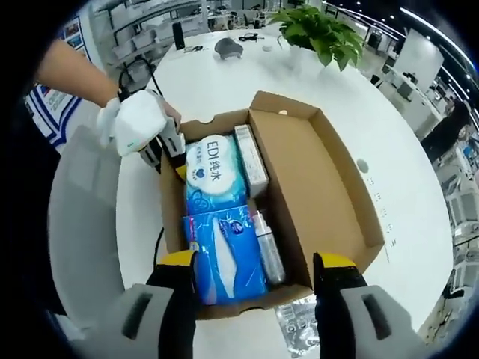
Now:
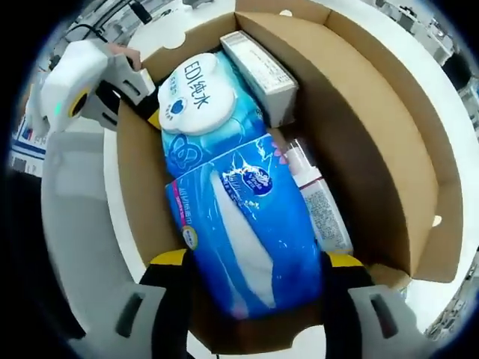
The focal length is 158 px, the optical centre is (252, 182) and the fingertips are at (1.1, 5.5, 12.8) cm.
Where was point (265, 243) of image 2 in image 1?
[235, 260]
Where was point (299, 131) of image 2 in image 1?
[265, 203]
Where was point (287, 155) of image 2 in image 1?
[254, 218]
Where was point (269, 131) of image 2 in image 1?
[248, 201]
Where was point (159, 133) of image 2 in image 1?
[182, 182]
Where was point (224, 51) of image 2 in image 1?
[234, 135]
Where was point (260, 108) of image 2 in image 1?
[245, 187]
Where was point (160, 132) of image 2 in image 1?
[184, 182]
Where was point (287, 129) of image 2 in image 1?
[259, 200]
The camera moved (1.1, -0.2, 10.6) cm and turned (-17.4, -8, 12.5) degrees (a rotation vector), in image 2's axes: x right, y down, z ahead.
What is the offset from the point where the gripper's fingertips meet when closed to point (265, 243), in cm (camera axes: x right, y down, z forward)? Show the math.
Same point in image 1: (235, 260)
Lens distortion: too large to triangulate
Depth by eye ≈ 9.6 cm
Right of the camera ≈ 0.8 cm
Down from the camera ≈ 3.9 cm
Offset = (right, down, depth) − fingertips = (0.8, 3.9, 9.6) − (1.1, 5.5, 12.8) = (-0.3, -1.6, -3.2) cm
Between the fingers? maybe
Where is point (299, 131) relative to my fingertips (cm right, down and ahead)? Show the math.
Same point in image 1: (265, 203)
Lens distortion: too large to triangulate
Depth by eye ≈ 14.9 cm
Right of the camera ≈ 4.7 cm
Down from the camera ≈ -5.2 cm
Offset = (right, down, depth) − fingertips = (4.7, -5.2, 14.9) − (1.1, 5.5, 12.8) = (3.6, -10.7, 2.1) cm
Between the fingers? no
